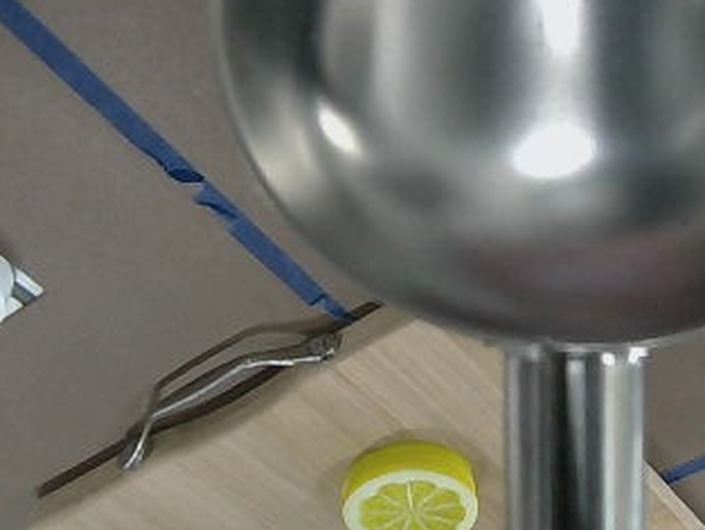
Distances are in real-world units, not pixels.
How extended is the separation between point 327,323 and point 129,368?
8.6 cm

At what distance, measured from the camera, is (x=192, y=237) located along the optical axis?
40.3 centimetres

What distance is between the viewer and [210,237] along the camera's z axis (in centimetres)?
40.3

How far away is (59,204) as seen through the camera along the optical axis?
0.39 metres

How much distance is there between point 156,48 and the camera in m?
0.35

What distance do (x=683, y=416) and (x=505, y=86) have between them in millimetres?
418

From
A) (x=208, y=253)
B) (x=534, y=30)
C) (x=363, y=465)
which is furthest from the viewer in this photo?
(x=363, y=465)

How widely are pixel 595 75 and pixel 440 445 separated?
38.3 centimetres

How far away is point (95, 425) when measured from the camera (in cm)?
47.2

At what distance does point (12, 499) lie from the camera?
0.51 meters

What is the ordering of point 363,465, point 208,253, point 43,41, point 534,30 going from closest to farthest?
point 534,30 → point 43,41 → point 208,253 → point 363,465

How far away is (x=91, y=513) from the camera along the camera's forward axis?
1.589 feet

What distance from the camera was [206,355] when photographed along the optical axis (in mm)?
444

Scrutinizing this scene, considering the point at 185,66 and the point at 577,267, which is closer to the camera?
the point at 577,267

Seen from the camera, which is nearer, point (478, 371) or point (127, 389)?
point (478, 371)

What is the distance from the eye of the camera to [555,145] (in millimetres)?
85

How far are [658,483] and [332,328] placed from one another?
7.19 inches

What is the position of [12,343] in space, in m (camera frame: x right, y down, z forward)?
(-0.136, 0.032, 0.440)

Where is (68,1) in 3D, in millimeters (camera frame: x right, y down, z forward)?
(-89, -83, 340)

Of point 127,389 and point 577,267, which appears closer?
point 577,267

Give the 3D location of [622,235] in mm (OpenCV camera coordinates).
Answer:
(23, -3, 88)

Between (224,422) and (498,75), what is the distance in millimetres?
381
